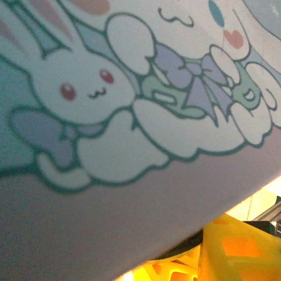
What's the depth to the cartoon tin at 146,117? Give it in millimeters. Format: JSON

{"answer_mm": 54}

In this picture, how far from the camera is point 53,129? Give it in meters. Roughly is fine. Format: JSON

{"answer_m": 0.04}

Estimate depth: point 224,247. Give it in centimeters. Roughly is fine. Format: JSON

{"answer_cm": 6}

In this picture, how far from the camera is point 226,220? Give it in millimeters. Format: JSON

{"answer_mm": 72}

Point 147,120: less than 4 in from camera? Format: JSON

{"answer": true}

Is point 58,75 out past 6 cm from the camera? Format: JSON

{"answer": false}

